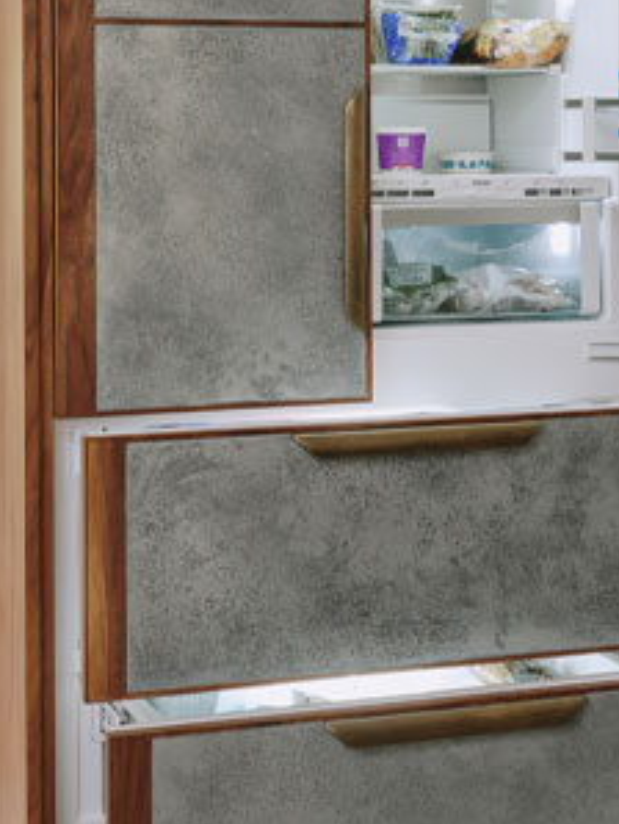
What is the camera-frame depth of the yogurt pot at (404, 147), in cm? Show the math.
Edges: (375, 142), (426, 142)
Physical span parallel to the image plane ≈ 7.8 cm
Span in pixels = 426 − 375 = 51 px
Focal length ≈ 1980 px
Depth = focal length × physical span ÷ span in pixels = 1980 × 7.8 ÷ 51 = 302.8 cm
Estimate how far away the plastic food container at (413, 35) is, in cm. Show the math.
Edges: (374, 32), (463, 32)
Physical span parallel to the image plane ≈ 13.6 cm
Span in pixels = 463 − 374 = 89 px
Depth = focal length × physical span ÷ span in pixels = 1980 × 13.6 ÷ 89 = 302.6 cm
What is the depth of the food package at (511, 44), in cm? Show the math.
Edges: (457, 44), (568, 43)
Physical span parallel to the image plane ≈ 17.2 cm
Span in pixels = √((568 − 457)² + (44 − 43)²) = 111 px
Depth = focal length × physical span ÷ span in pixels = 1980 × 17.2 ÷ 111 = 306.8 cm
